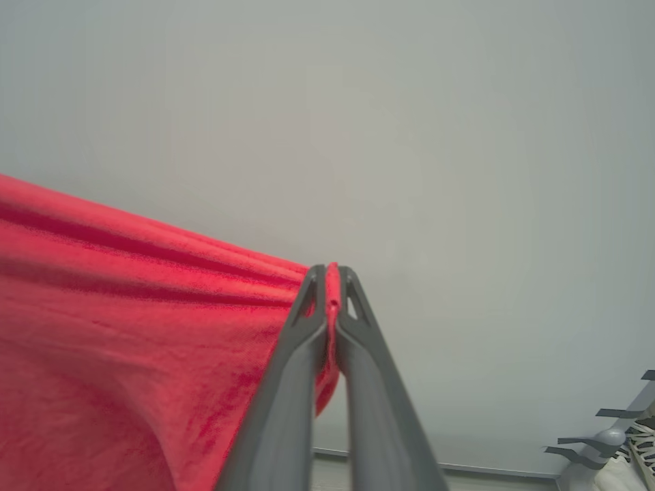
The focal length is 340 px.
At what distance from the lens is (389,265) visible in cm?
41.5

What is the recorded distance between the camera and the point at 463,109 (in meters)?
0.32

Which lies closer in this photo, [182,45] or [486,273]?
[182,45]

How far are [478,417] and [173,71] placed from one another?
65.9 centimetres

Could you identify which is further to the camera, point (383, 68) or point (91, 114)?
point (91, 114)

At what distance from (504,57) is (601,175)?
0.464 feet

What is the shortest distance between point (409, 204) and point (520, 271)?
153 mm

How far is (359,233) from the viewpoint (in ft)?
1.30

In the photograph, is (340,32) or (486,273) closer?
(340,32)

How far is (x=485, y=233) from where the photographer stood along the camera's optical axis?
0.36m

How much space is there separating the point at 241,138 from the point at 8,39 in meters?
0.25

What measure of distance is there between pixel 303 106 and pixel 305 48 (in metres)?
0.05

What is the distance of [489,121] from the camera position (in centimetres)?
31.9

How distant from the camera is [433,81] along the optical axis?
1.029 feet

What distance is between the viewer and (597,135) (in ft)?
0.98

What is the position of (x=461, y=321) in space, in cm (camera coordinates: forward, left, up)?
(45.6, -18.1, -10.3)

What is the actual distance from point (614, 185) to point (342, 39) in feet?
0.94

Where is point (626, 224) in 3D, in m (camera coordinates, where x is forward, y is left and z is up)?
(0.332, -0.299, 0.021)

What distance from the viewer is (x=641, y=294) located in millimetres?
399

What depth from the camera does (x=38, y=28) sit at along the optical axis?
0.31m

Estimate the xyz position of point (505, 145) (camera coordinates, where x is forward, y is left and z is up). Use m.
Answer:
(0.321, -0.170, 0.095)
